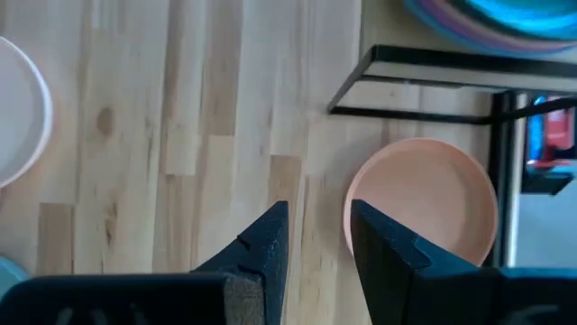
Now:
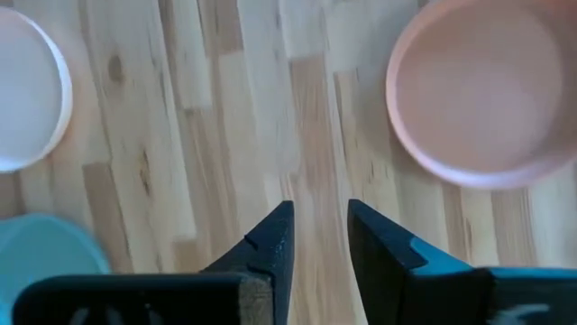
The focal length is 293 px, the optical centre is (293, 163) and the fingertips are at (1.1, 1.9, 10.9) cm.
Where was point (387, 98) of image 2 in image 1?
[345, 202]
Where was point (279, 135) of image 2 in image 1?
[249, 216]
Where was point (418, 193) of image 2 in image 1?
[352, 288]
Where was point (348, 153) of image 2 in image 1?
[304, 242]
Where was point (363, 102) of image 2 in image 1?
[325, 203]
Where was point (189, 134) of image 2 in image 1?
[166, 196]
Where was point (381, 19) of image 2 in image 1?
[351, 145]
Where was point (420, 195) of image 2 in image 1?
[353, 289]
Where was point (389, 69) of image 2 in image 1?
[353, 182]
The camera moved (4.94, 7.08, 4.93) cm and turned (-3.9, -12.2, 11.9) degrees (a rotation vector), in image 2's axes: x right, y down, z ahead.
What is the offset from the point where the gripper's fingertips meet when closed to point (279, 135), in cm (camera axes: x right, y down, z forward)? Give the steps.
In image 1: (249, 216)
Lens distortion: small
Without the rotation = (249, 216) rotated by (3.9, 12.2, -11.9) degrees = (321, 197)
Parallax in y = 197 - 135 = 62 px
Pixels from centre = 197 - 163 = 34 px
Depth = (focal length * move down - pixels from centre * move ahead) / parallax = (293 * 7.08 - 34 * 4.93) / 62 = (2074.44 - 167.62) / 62 = 1906.82 / 62 = 30.8 cm
Right of the camera = (x - centre x) * depth / focal length = (279 - 293) * 30.8 / 293 = -1.5 cm
Down from the camera = (y - centre y) * depth / focal length = (135 - 163) * 30.8 / 293 = -2.9 cm
From the fingertips = (right, down, depth) - fingertips = (-1.5, -2.9, 30.8) - (1.1, 1.9, 10.9) = (-2.6, -4.8, 19.9) cm
Between the fingers? no
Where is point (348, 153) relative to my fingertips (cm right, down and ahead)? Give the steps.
In image 1: (304, 242)
Lens distortion: small
Without the rotation = (304, 242) rotated by (3.9, 12.2, -11.9) degrees = (381, 213)
Parallax in y = 213 - 153 = 60 px
Pixels from centre = 213 - 163 = 50 px
Depth = (focal length * move down - pixels from centre * move ahead) / parallax = (293 * 7.08 - 50 * 4.93) / 60 = (2074.44 - 246.5) / 60 = 1827.94 / 60 = 30.5 cm
Right of the camera = (x - centre x) * depth / focal length = (348 - 293) * 30.5 / 293 = 5.7 cm
Down from the camera = (y - centre y) * depth / focal length = (153 - 163) * 30.5 / 293 = -1.0 cm
From the fingertips = (right, down, depth) - fingertips = (5.7, -1.0, 30.5) - (1.1, 1.9, 10.9) = (4.6, -2.9, 19.6) cm
Between the fingers? no
